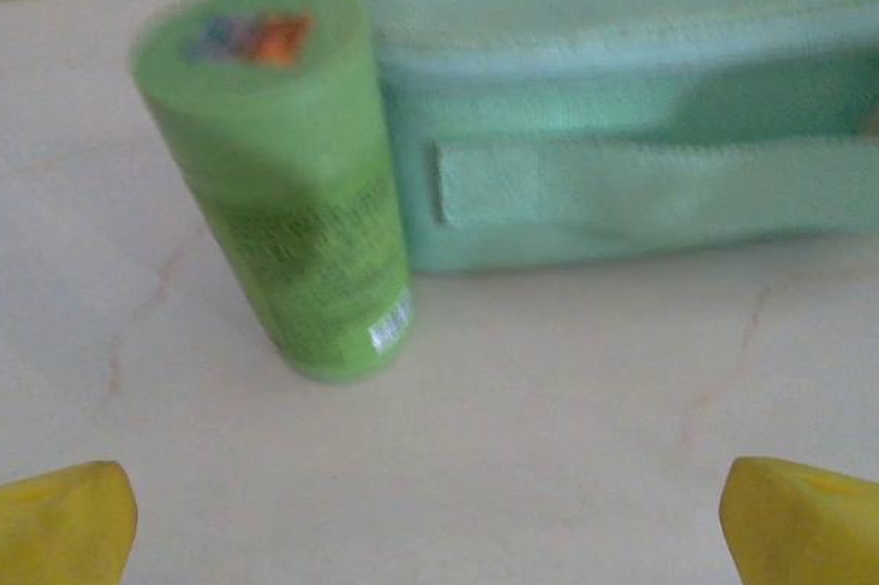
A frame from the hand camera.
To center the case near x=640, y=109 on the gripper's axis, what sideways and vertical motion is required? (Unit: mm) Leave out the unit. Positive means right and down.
[55, -44]
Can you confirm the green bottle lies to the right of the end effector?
No
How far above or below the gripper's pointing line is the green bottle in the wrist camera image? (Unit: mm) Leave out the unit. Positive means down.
-36
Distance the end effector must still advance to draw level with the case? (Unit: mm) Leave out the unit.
83
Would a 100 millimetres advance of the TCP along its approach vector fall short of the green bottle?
No
